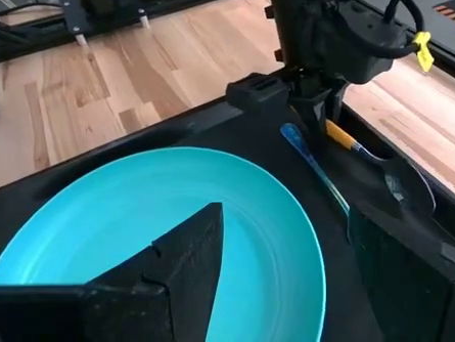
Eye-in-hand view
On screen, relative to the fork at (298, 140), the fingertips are lower.
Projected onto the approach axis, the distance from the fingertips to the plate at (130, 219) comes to 0.175 metres.
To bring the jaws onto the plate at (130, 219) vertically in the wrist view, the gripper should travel 0.108 metres down.
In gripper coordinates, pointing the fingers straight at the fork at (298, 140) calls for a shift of 0.033 metres right and 0.057 metres down.
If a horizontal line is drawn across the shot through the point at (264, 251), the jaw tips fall above it.
